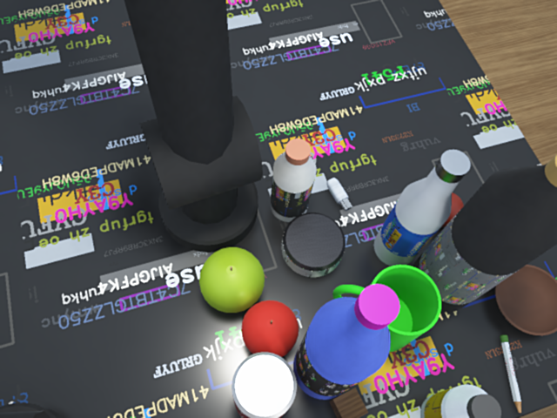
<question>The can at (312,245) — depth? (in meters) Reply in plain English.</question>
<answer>The can at (312,245) sits about 0.668 metres away.</answer>
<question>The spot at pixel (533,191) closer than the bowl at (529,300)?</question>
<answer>Yes</answer>
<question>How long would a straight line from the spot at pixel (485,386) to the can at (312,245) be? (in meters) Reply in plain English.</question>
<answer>Best guess: 0.280 metres.</answer>
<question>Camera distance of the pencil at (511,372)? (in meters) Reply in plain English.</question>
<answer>0.636 metres from the camera.</answer>
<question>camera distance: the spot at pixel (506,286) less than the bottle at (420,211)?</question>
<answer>No</answer>
